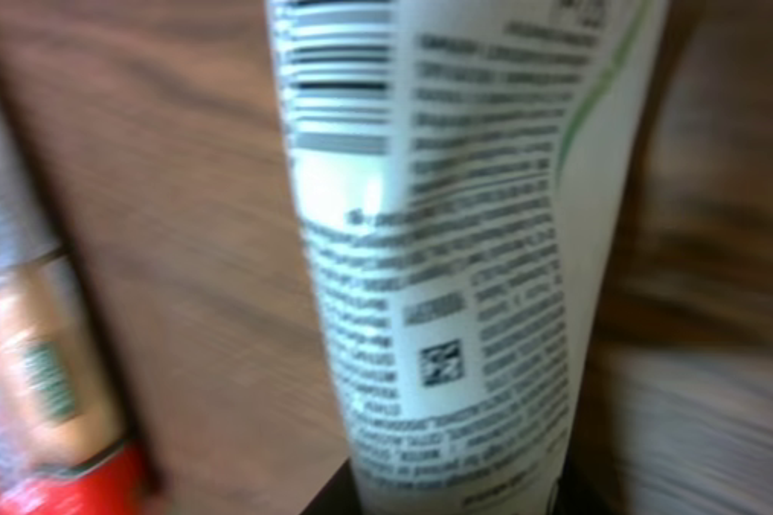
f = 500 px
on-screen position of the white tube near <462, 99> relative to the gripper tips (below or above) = above
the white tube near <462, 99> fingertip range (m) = 0.066
